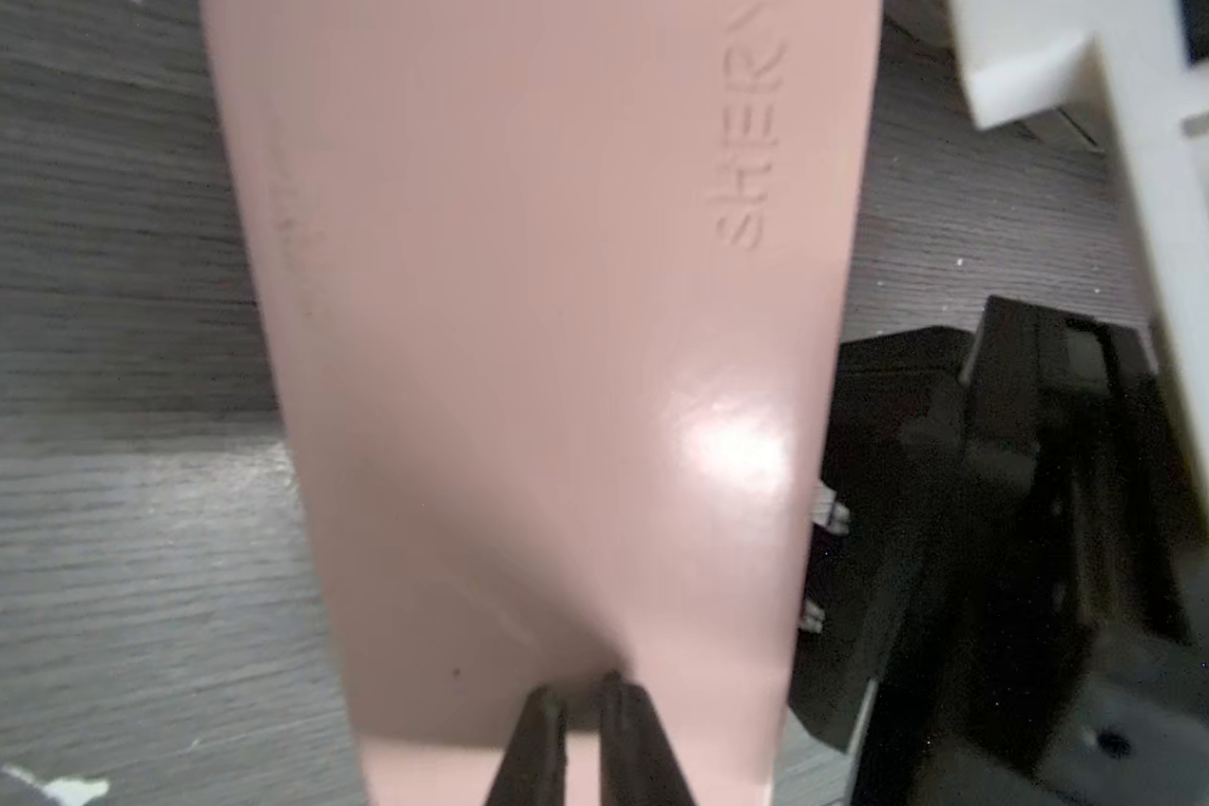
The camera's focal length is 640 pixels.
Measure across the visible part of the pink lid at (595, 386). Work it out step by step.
Physical size ≈ 6.7 cm
Endpoints: (277, 386), (831, 386)
Size in pixels = 831 - 277 = 554 px
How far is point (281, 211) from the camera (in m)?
0.068
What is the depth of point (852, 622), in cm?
10.0
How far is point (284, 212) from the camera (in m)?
0.068
